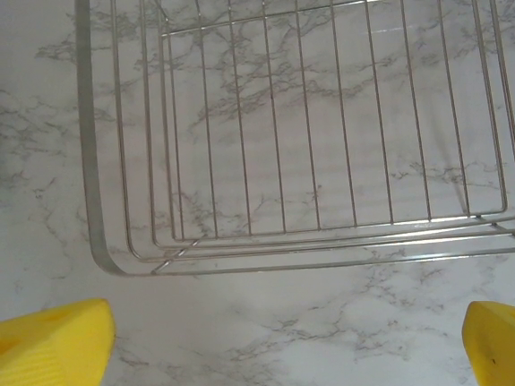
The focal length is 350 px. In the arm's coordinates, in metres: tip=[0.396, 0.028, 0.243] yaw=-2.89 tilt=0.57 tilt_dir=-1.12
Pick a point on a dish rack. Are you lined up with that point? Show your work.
Dish rack: pixel (305, 115)
Where the gripper would land: (321, 254)
Offset right in the image ~ -0.014 m
Offset up in the image ~ 0.127 m
Image right, in the arm's axes = (cos(yaw), sin(yaw)) = (cos(-2.89), sin(-2.89)) = (-0.969, -0.249)
Image up, in the arm's axes = (-sin(yaw), cos(yaw)) = (0.249, -0.969)
Move = offset right * image right + offset up * image up = -0.014 * (-0.969, -0.249) + 0.127 * (0.249, -0.969) = (0.045, -0.120) m
Goal = tip + move = (0.396, 0.028) + (0.045, -0.120) = (0.441, -0.092) m
Length of the move = sqrt(0.045**2 + (-0.120)**2) = 0.128 m
Lined up (within 0.02 m)? 0.128 >= 0.02, so no
